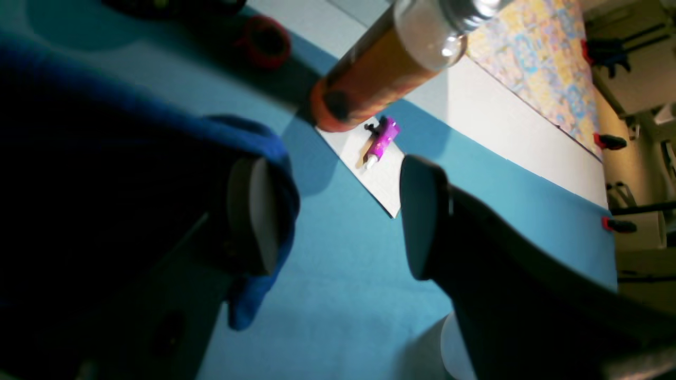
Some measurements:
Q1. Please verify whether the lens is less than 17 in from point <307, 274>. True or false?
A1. True

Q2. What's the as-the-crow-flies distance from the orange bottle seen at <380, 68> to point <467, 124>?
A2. ~11.8 in

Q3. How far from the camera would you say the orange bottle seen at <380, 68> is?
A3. ~8.7 in

